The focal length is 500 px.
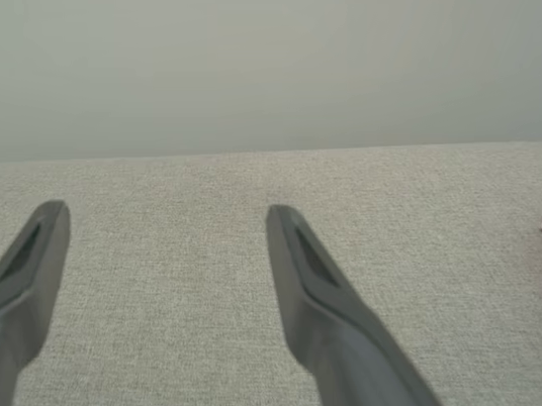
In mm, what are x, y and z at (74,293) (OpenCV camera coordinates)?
(-118, 56, 287)

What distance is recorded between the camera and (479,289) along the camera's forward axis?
1.026ft

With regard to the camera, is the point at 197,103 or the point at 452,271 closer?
the point at 452,271

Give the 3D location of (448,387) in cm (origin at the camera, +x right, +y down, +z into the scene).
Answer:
(7.8, 8.3, 25.5)

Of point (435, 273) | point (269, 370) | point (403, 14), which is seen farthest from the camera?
point (403, 14)

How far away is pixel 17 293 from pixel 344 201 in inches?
12.94

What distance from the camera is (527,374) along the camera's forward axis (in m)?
0.27

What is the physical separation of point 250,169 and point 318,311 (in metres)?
0.36

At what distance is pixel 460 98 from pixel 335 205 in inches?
13.77

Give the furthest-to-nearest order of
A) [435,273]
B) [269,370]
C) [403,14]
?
[403,14], [435,273], [269,370]

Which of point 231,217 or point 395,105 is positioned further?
point 395,105

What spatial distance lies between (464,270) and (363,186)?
109 mm

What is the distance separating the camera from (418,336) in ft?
0.92

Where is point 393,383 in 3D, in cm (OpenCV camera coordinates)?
(1.6, 2.4, 7.3)

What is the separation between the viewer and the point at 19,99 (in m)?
0.64

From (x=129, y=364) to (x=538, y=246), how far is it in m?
0.26

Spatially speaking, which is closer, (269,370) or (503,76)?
(269,370)

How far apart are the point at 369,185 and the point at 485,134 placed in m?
0.34

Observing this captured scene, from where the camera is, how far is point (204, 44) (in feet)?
2.00

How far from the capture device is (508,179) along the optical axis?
1.412 ft

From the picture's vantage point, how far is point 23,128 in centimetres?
66.8

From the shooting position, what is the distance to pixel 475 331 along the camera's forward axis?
0.29m

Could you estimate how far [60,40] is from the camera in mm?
597
